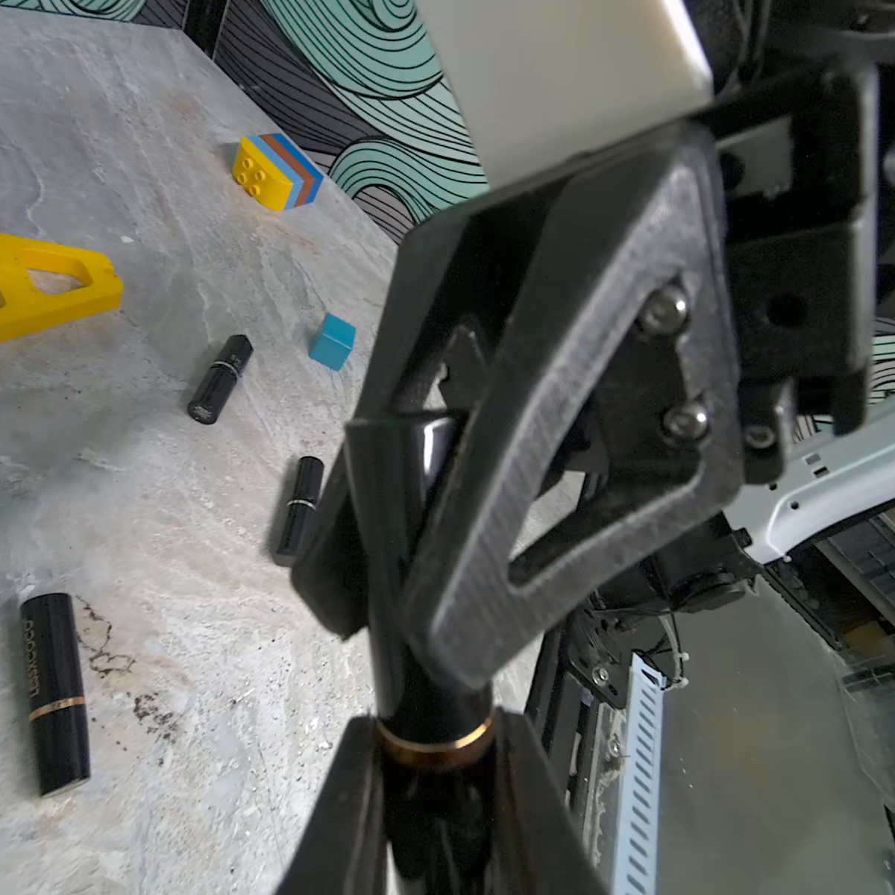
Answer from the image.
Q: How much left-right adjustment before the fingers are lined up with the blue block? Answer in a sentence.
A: To line the gripper up with the blue block, it needs to move 9.0 cm to the left.
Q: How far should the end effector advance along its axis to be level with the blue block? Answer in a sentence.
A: Ignoring sideways offset, the blue block is ahead of the fingertips along the tool axis by 37.3 cm.
